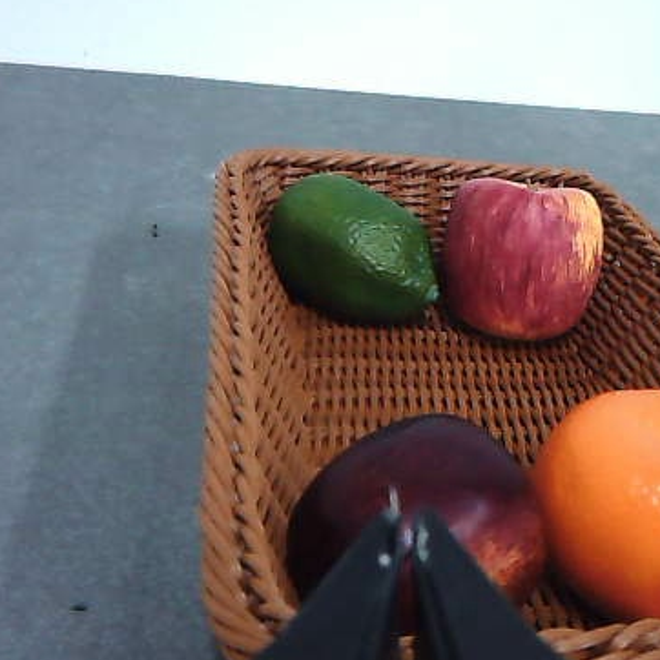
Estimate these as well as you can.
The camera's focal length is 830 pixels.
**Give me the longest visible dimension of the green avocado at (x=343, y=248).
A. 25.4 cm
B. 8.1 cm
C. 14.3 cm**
B

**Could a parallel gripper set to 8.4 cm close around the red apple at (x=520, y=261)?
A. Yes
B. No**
A

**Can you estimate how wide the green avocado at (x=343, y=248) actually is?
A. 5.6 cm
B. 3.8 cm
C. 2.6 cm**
A

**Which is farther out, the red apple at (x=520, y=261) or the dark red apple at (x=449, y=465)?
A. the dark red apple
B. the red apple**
B

